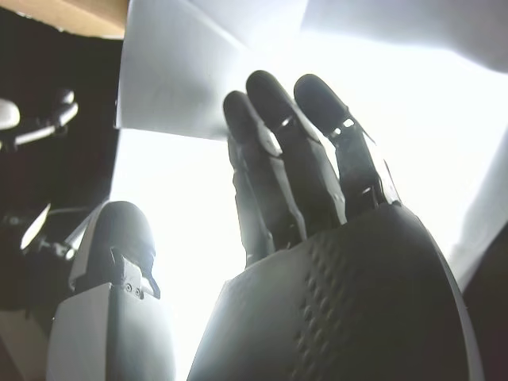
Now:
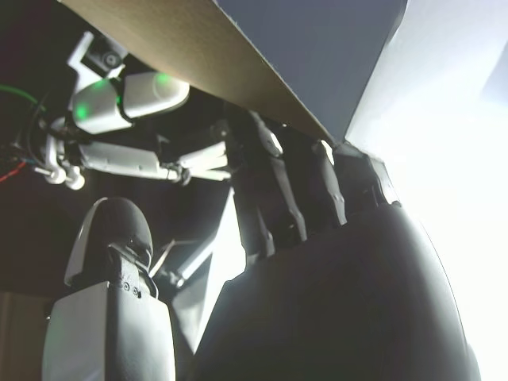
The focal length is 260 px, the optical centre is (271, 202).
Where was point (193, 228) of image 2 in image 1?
[78, 194]
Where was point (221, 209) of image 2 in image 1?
[111, 169]
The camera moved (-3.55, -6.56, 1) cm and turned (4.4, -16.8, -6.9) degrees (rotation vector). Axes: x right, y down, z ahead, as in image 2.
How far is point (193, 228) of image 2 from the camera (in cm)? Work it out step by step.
In image 1: (78, 194)
Lens distortion: small
With the camera's turn undone = (78, 194) rotated by (-4.4, 16.8, 6.9) degrees = (178, 198)
Parallax in y = 198 − 228 = -30 px
Pixels from centre = 198 − 202 = -4 px
Depth = (focal length × move down − pixels from centre × move ahead) / parallax = (260 × (-6.56) − (-4) × 1) / (-30) = (-1705.6 − (-4)) / (-30) = -1701.6 / (-30) = 56.7 cm
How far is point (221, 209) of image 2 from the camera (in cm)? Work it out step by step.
In image 1: (111, 169)
Lens distortion: small
With the camera's turn undone = (111, 169) rotated by (-4.4, 16.8, 6.9) degrees = (206, 180)
Parallax in y = 180 − 209 = -29 px
Pixels from centre = 180 − 202 = -22 px
Depth = (focal length × move down − pixels from centre × move ahead) / parallax = (260 × (-6.56) − (-22) × 1) / (-29) = (-1705.6 − (-22)) / (-29) = -1683.6 / (-29) = 58.1 cm
